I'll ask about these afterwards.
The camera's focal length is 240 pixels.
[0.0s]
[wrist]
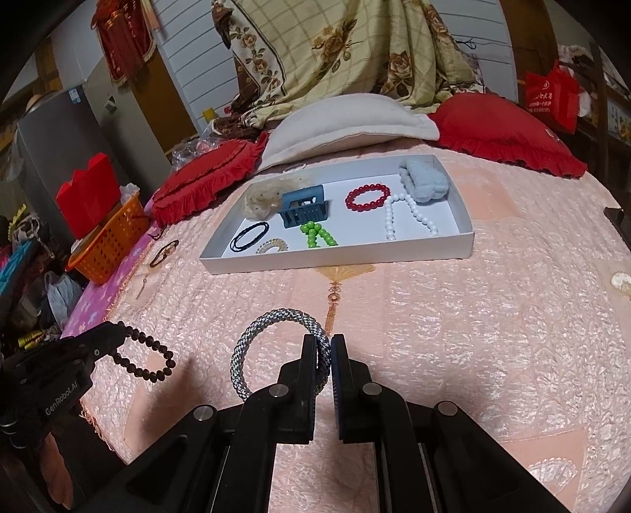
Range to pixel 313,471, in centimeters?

13.7

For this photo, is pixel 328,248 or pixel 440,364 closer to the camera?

pixel 440,364

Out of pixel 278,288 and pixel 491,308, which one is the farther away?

pixel 278,288

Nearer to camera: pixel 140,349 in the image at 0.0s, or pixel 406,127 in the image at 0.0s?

pixel 140,349 in the image at 0.0s

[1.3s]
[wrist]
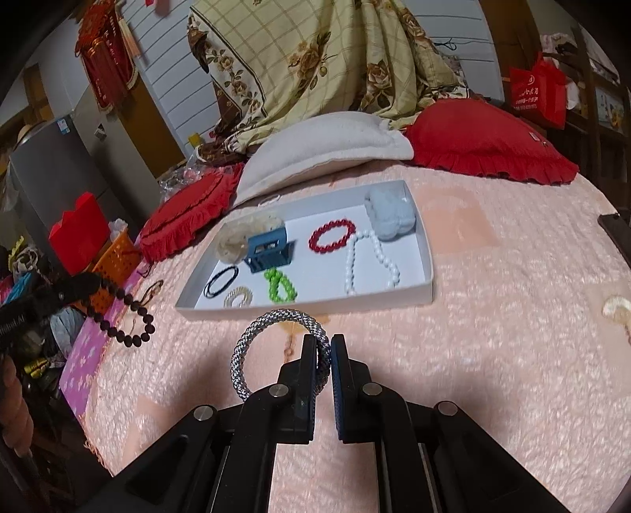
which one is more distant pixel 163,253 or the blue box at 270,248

pixel 163,253

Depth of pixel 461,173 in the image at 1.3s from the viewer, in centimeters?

34.7

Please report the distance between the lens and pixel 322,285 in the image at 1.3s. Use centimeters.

28.4

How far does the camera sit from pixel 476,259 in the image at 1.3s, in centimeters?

22.8

